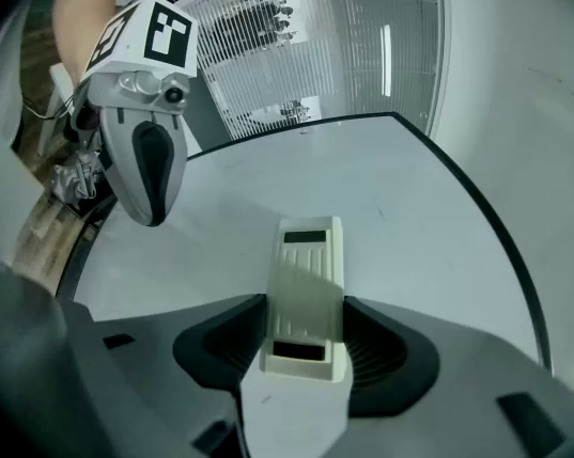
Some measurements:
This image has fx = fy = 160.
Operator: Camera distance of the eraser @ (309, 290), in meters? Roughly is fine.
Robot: 0.10
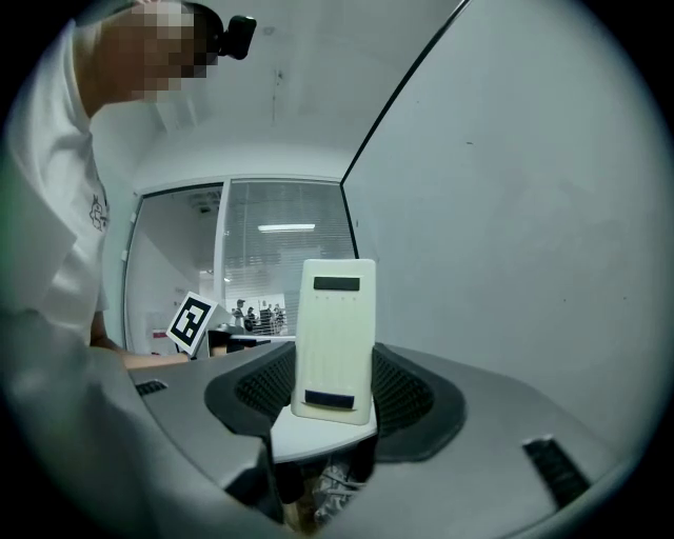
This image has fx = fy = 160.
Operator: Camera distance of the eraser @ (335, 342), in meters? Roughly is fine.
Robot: 0.09
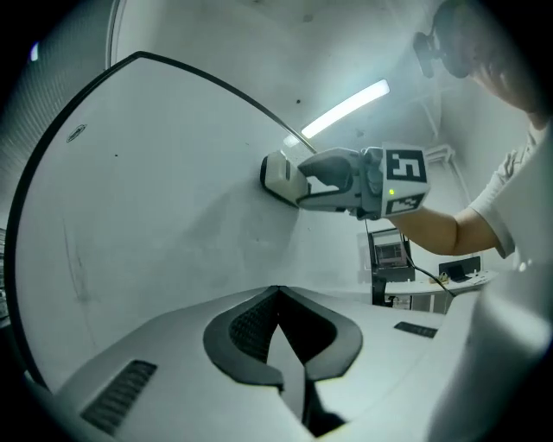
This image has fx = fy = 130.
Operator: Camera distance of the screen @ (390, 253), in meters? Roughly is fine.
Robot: 2.09
